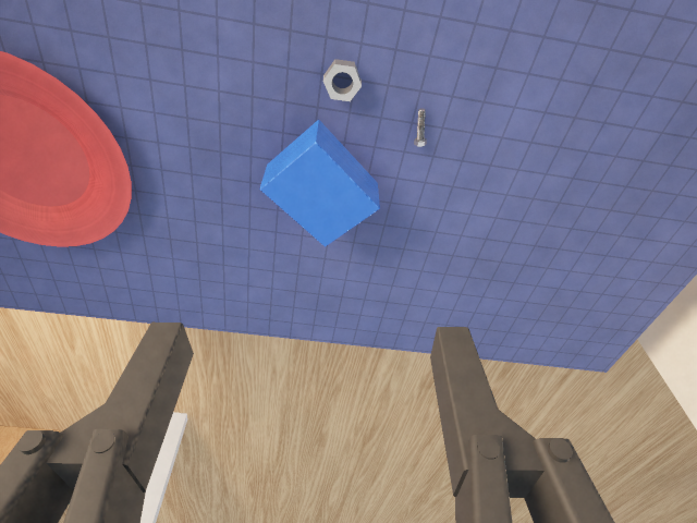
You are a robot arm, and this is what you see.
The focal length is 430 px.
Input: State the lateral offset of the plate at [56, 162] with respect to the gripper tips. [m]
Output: My estimate is 0.249 m left.
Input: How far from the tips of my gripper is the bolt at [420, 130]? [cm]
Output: 27.6 cm, roughly.
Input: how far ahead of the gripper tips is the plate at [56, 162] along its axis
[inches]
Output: Roughly 10.3 in.
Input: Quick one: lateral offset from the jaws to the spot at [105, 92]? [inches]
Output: 7.3 in left or so.
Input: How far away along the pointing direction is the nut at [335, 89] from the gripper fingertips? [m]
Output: Something like 0.260 m.
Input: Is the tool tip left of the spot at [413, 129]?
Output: Yes.
